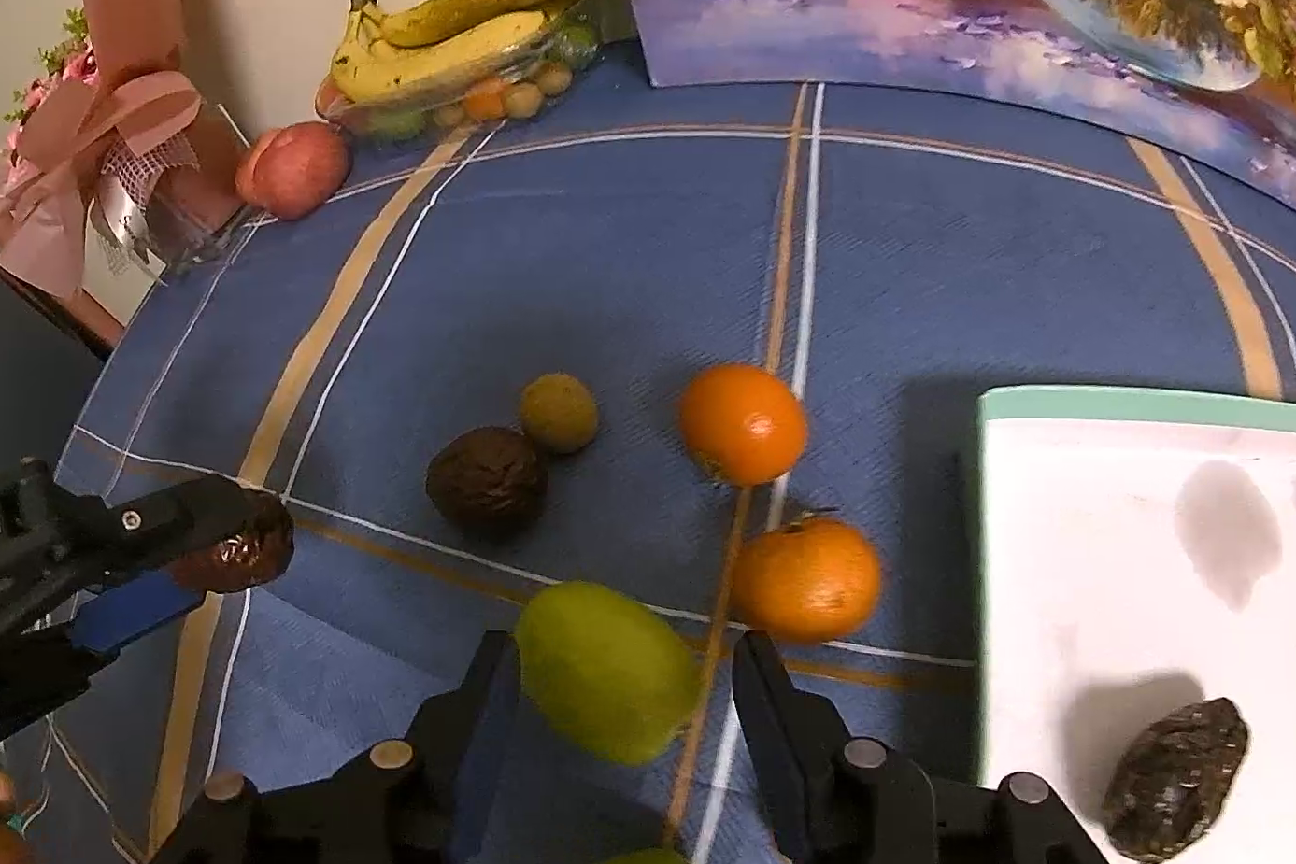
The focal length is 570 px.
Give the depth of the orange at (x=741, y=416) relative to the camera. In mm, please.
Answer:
144
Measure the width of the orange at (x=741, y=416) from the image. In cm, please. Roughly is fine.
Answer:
3
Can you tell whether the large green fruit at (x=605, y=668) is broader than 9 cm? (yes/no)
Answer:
No.
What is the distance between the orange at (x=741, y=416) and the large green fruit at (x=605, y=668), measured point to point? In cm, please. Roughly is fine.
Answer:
7
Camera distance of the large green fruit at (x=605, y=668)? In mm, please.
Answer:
113
